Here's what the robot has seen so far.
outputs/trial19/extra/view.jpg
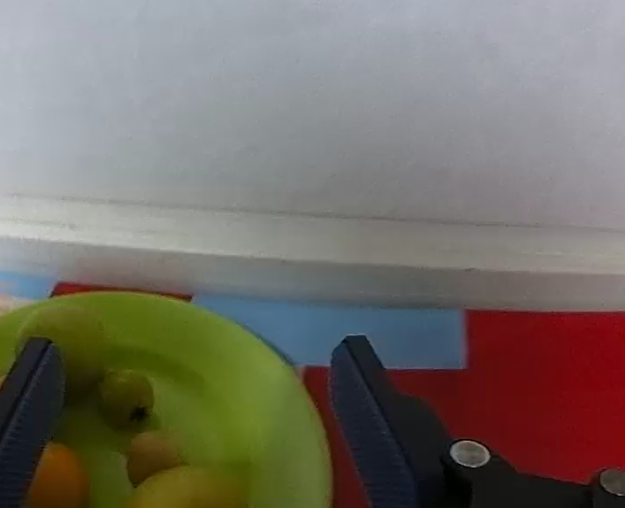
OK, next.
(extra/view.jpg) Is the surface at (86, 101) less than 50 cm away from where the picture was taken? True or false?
True.
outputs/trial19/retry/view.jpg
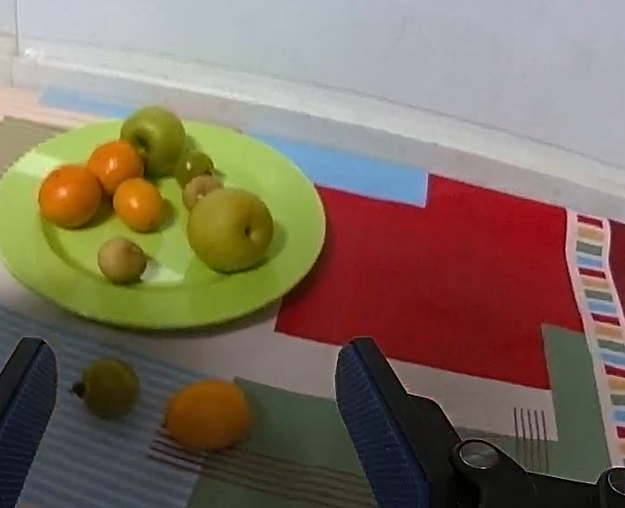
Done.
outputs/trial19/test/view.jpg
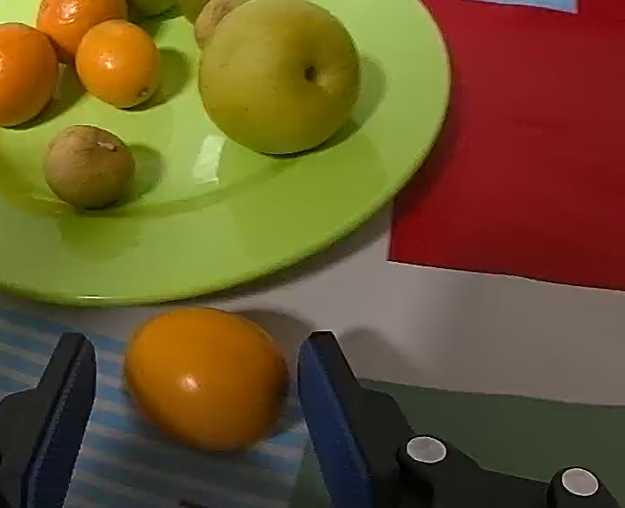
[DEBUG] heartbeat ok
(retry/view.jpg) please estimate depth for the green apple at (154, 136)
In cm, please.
Around 36.0 cm.
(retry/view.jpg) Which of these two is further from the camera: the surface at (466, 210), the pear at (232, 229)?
The surface at (466, 210).
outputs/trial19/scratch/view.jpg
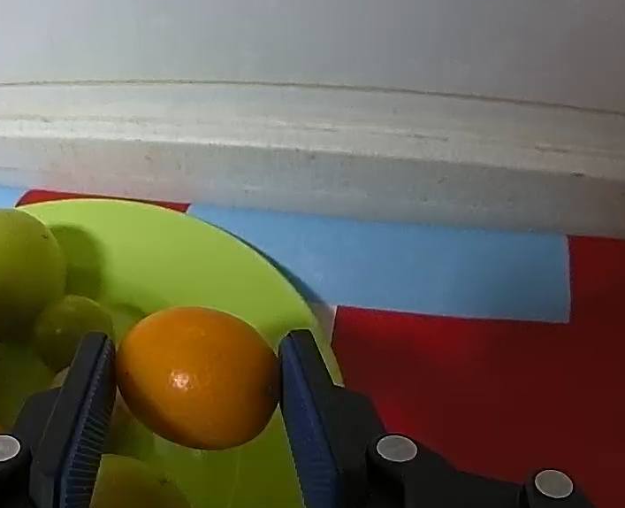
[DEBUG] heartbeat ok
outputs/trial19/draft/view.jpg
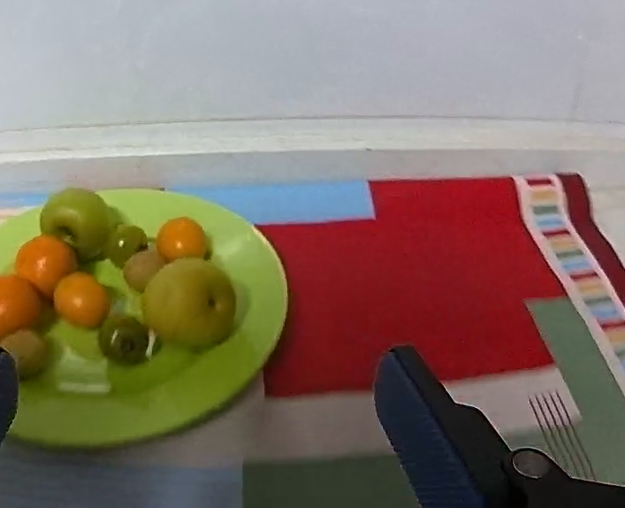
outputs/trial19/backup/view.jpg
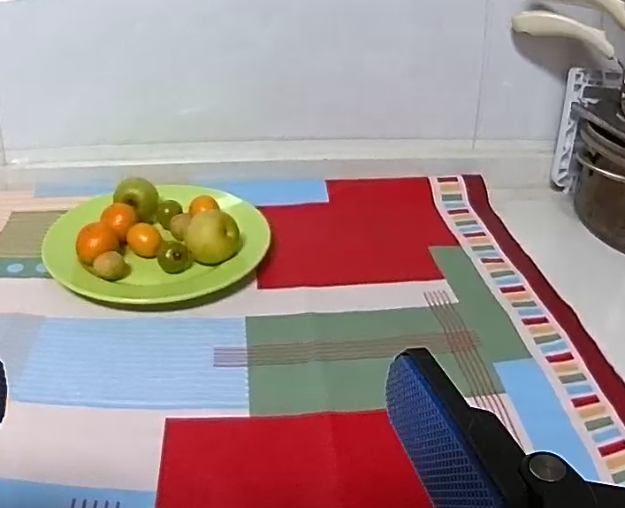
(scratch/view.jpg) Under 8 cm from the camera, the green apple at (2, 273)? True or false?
False.
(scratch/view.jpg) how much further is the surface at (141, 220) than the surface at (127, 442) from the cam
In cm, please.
Around 5.1 cm.
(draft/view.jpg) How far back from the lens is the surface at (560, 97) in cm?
Around 43.1 cm.
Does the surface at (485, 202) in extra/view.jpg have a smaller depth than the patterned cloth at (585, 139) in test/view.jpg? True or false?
False.
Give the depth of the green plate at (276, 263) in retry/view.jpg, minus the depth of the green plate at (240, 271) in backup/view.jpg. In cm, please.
-14.3 cm.
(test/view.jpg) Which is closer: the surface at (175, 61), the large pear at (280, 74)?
The large pear at (280, 74).
